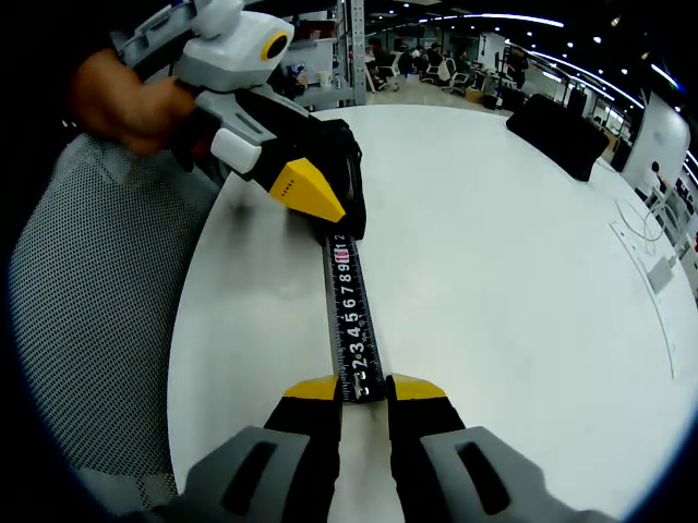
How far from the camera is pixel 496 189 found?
0.232 meters

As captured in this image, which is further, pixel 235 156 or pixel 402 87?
pixel 402 87

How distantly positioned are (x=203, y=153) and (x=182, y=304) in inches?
5.06

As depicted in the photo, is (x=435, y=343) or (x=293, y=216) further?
(x=293, y=216)

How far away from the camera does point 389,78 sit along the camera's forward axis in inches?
124.16

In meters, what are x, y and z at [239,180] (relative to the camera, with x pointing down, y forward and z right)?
(-0.119, 0.271, -0.161)

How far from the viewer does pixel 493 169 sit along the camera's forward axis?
0.261 m

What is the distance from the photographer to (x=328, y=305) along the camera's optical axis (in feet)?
0.500

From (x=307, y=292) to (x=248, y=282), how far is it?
0.052 meters

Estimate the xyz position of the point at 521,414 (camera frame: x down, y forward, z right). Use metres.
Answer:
(0.095, 0.099, 0.106)

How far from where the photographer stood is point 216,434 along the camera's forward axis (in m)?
0.101

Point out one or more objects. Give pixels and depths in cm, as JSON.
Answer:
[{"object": "blade", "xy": [351, 305], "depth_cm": 14.1}]

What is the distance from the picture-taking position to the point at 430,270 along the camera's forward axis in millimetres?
169

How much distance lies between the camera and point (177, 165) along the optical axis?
205 millimetres

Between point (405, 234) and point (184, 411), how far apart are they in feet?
0.742

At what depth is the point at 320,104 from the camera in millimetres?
790

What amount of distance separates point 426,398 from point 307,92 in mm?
1132

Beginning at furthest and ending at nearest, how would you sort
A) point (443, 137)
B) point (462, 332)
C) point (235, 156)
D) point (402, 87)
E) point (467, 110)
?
point (402, 87), point (467, 110), point (443, 137), point (462, 332), point (235, 156)
